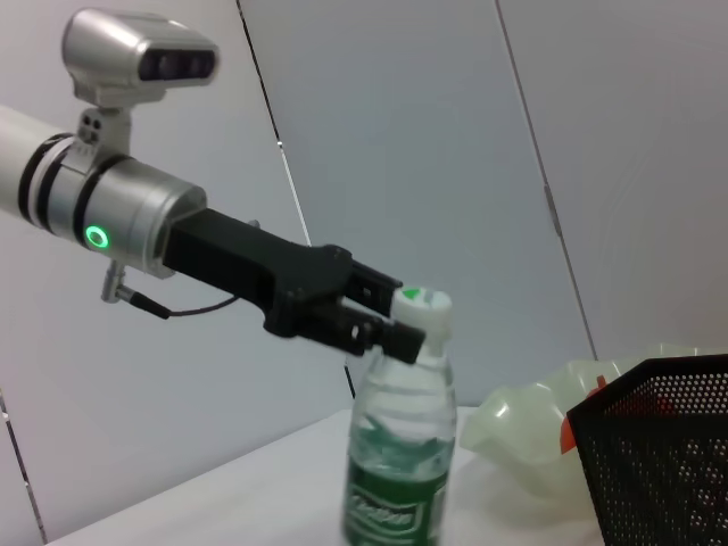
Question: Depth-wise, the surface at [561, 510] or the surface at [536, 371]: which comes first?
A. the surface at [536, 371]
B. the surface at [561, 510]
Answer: B.

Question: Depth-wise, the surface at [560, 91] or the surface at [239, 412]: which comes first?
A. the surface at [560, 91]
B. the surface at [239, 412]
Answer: A.

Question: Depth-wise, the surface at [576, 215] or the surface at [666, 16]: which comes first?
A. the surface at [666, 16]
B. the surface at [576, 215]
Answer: A.

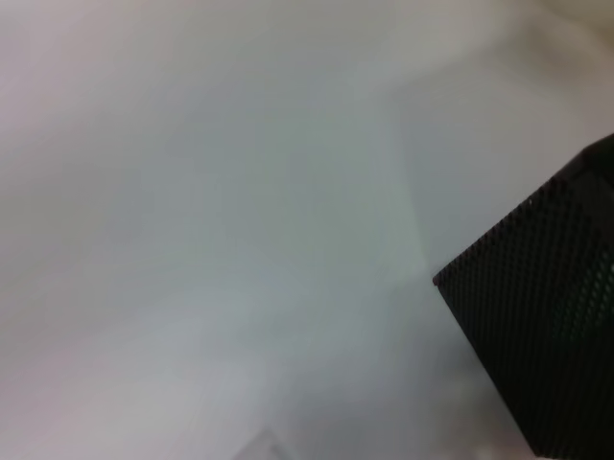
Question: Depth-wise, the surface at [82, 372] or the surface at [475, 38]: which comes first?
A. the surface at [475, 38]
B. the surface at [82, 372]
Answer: B.

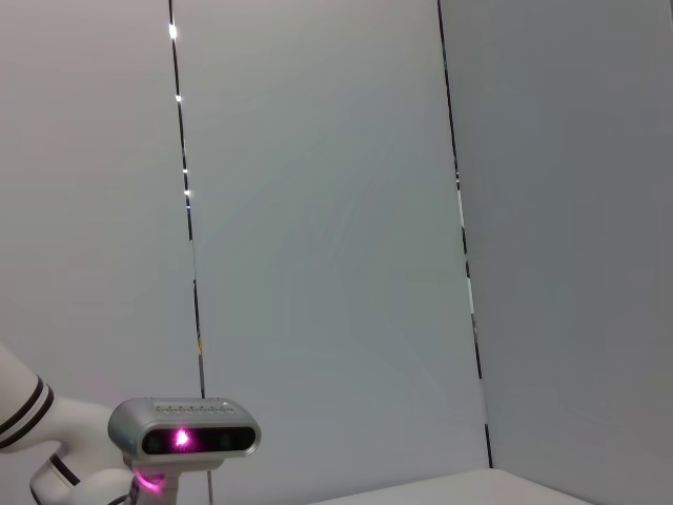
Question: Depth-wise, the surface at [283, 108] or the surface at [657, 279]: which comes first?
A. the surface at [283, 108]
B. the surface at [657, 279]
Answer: B.

